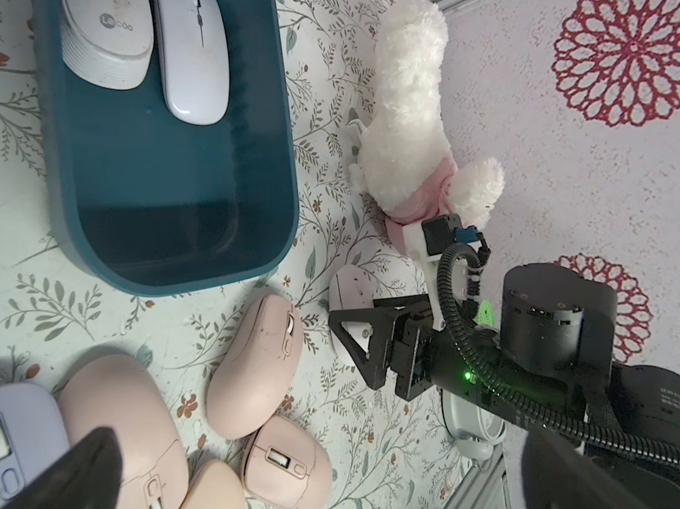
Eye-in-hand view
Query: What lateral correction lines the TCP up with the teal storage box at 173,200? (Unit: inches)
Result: 4.5 in to the left.
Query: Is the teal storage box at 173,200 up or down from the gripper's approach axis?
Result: Down.
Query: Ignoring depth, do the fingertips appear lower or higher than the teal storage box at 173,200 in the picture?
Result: Lower.
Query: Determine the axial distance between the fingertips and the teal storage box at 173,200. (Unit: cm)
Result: 21.5 cm.
